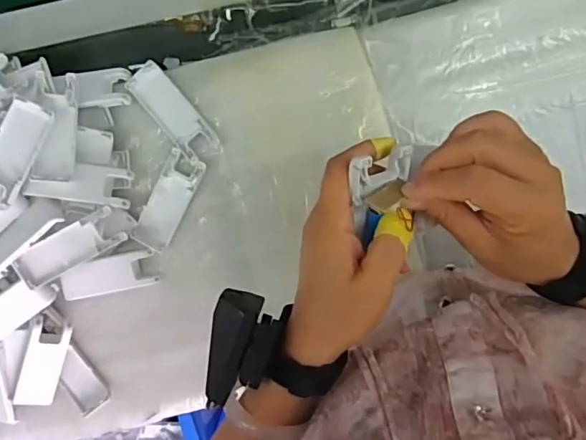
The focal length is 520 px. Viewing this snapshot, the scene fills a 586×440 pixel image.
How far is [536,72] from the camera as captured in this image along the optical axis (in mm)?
513

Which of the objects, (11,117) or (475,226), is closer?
(475,226)

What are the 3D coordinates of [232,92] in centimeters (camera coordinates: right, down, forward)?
(-6.1, -12.8, 51.9)

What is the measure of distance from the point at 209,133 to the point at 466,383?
13.39 inches

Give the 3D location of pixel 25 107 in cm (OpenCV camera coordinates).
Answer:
(-25.2, -10.6, 48.8)

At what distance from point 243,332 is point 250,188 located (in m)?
0.229

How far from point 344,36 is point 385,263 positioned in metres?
0.291

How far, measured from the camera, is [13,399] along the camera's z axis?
540mm

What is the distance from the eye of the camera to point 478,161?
297 mm

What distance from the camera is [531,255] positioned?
0.302 meters

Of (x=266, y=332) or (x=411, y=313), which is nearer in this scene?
(x=266, y=332)

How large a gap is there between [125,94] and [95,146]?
0.193ft

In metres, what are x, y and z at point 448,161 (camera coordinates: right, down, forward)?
(0.091, -0.034, 0.305)

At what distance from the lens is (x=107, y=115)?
52.1cm

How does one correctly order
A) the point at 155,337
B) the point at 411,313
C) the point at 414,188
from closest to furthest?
1. the point at 414,188
2. the point at 411,313
3. the point at 155,337

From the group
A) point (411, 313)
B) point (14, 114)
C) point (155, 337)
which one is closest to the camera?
point (411, 313)

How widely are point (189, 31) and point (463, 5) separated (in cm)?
27.2

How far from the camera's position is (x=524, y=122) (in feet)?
1.707

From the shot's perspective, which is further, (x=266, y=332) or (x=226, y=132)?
(x=226, y=132)

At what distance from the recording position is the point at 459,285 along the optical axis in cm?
45.2

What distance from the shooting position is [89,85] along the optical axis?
0.511 meters

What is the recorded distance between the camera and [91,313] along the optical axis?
55.7 centimetres

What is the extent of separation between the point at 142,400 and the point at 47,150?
0.283m
